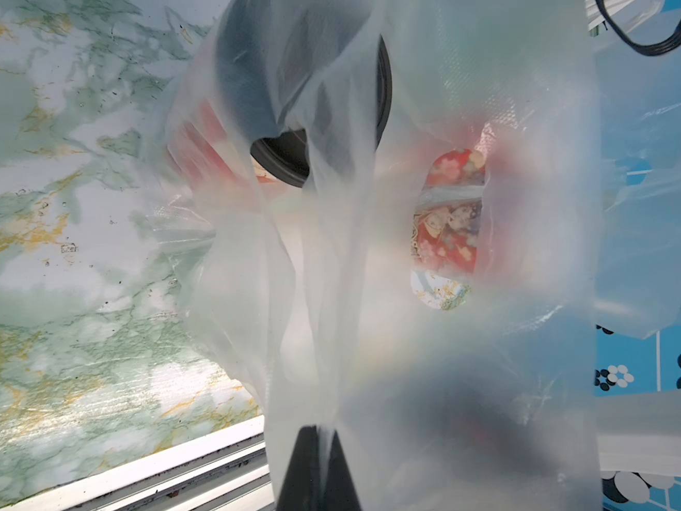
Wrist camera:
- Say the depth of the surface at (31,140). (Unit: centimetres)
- ~21.1 centimetres
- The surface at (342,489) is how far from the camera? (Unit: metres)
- ~0.072 metres
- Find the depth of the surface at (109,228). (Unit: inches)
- ~9.6 inches
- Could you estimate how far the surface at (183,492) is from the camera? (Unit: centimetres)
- ~29.3 centimetres
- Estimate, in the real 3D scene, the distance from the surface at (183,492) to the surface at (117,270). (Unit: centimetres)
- ~19.0 centimetres
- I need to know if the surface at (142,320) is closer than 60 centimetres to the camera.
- yep
